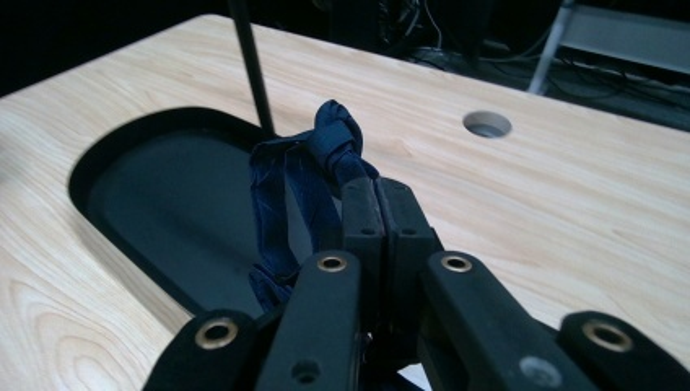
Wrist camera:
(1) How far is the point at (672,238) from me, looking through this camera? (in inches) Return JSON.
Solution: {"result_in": 10.3}
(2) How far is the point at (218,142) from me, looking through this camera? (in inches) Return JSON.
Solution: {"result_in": 14.4}
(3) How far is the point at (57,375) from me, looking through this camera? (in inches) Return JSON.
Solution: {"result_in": 8.5}
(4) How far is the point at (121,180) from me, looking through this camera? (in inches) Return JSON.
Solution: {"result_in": 13.2}
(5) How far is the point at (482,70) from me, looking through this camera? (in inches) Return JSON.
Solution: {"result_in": 67.4}
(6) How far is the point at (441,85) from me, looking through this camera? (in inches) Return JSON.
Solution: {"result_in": 16.8}
